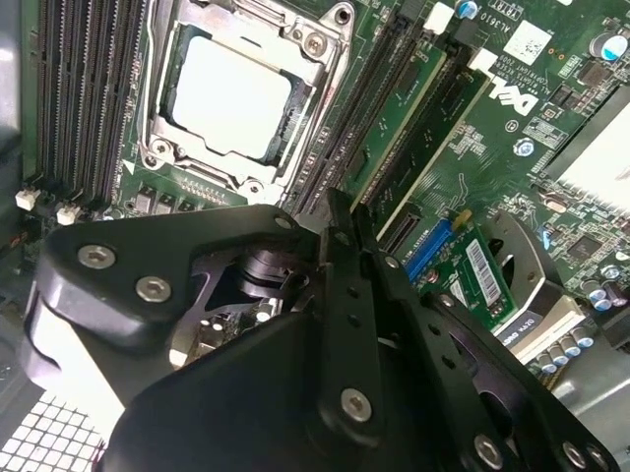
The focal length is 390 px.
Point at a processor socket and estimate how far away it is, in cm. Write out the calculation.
Position in the image: (248, 78)
Edge pixels: (146, 84), (329, 106)
Span in the image = √((329 − 146)² + (106 − 84)²) = 184 px
Real span ≈ 7.8 cm
Depth = focal length × real span ÷ span in the image = 390 × 7.8 ÷ 184 = 16.5 cm
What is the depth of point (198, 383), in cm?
6.4
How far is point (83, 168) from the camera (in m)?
0.192
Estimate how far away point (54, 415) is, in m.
0.390
